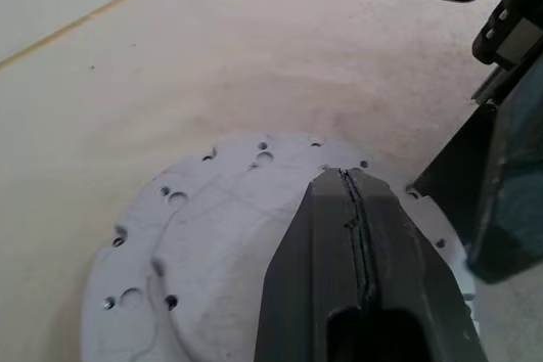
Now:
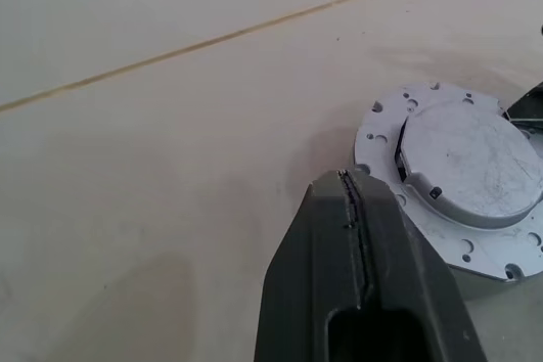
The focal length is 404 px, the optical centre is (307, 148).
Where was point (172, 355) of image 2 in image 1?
out of view
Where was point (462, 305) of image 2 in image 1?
on the gripper
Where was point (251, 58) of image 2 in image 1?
out of view
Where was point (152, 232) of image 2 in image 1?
out of view
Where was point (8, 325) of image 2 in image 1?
out of view
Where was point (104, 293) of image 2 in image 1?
out of view
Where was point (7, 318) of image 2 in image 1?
out of view
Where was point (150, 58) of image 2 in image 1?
out of view
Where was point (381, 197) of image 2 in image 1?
on the gripper
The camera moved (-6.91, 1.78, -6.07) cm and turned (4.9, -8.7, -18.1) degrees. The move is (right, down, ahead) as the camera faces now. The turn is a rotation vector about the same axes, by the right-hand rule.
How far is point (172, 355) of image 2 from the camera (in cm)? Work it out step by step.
In image 1: out of view, so can't triangulate
Depth by eye ≈ 12.1 cm
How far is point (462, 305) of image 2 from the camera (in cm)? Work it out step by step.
In image 1: it moves with the camera, so can't triangulate
Depth by eye ≈ 6.0 cm
